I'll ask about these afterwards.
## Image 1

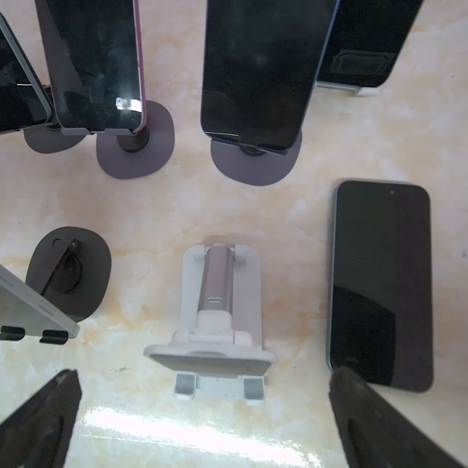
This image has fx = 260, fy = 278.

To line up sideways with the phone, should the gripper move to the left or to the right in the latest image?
Right.
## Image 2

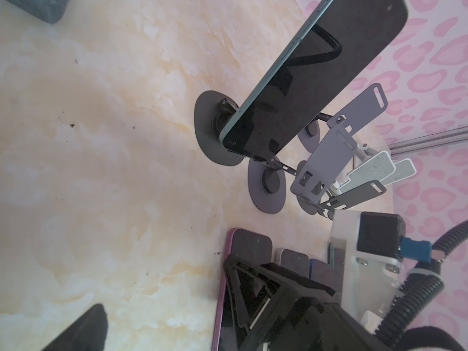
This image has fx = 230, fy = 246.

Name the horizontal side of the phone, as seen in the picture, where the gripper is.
Left.
